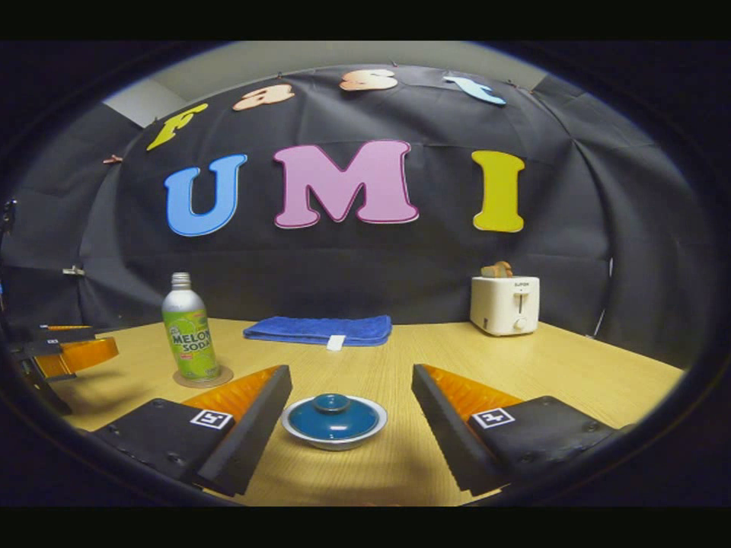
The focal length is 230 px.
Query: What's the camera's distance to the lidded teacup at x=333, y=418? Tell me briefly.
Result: Maybe 5.3 inches.
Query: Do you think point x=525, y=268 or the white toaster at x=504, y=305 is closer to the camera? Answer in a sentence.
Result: The closer one is the white toaster at x=504, y=305.
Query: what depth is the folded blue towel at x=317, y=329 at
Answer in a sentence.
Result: I'd estimate 21.1 inches.
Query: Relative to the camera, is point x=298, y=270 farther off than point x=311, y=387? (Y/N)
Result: Y
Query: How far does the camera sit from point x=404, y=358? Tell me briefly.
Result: Estimated at 14.9 inches.
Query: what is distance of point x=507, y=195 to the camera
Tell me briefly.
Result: Approximately 20.7 inches.
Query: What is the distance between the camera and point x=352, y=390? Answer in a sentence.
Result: I'd say 10.3 inches.
